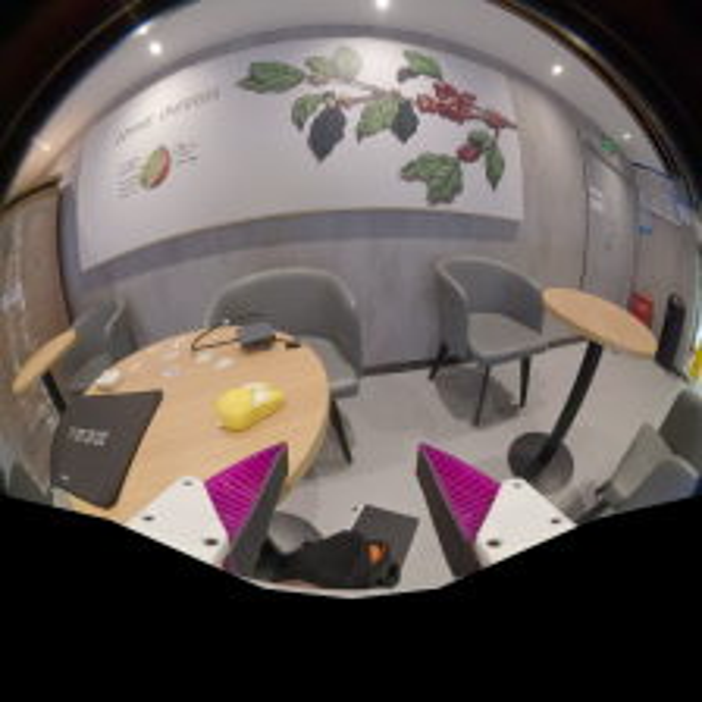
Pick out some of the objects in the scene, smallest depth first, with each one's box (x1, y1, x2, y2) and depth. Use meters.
- yellow plastic bag: [216, 382, 285, 432], 0.323 m
- gray armchair: [204, 266, 364, 464], 1.277 m
- gray armchair: [429, 257, 548, 423], 1.566 m

